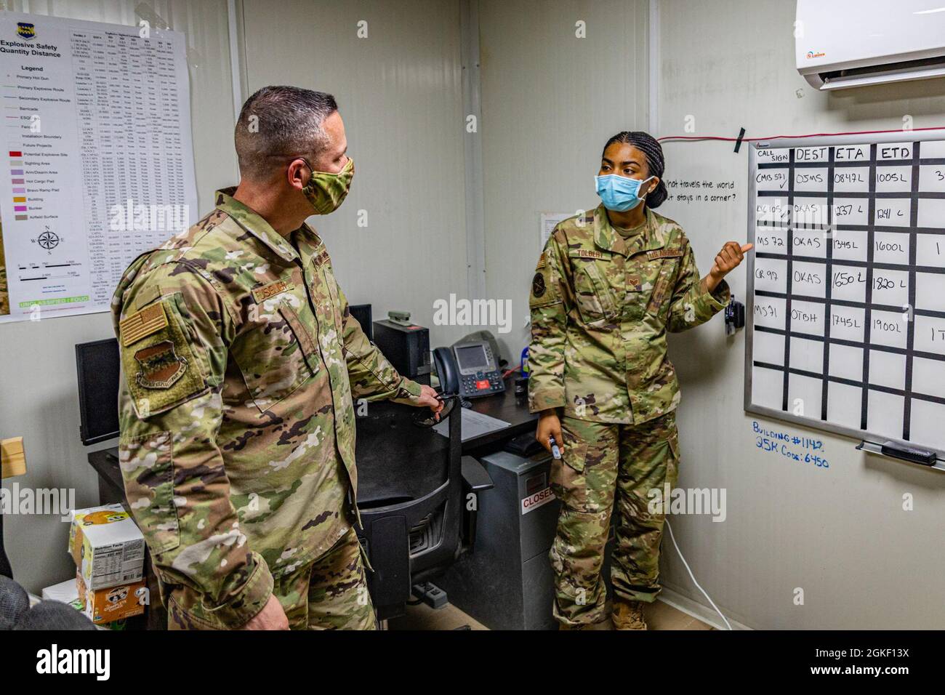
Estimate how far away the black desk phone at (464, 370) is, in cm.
279.5
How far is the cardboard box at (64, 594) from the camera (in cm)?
203.7
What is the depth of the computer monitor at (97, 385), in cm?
205.7
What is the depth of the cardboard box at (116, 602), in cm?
188.9
